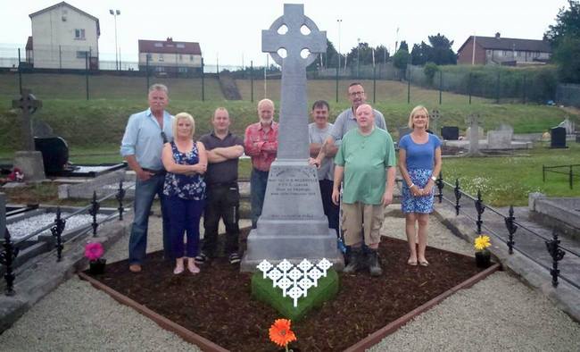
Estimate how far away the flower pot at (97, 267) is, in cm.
610.2
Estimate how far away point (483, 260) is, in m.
6.359
